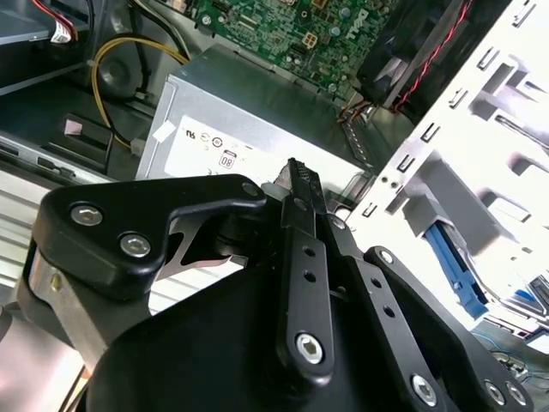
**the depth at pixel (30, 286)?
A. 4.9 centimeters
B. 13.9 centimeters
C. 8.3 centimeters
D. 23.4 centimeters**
C

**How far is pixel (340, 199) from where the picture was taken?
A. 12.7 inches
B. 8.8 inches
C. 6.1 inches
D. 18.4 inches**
B

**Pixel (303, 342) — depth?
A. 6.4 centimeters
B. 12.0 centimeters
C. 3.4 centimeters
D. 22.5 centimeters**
A

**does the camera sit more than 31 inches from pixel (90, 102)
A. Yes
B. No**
B

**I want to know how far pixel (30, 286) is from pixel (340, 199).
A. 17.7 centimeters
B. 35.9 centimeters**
A

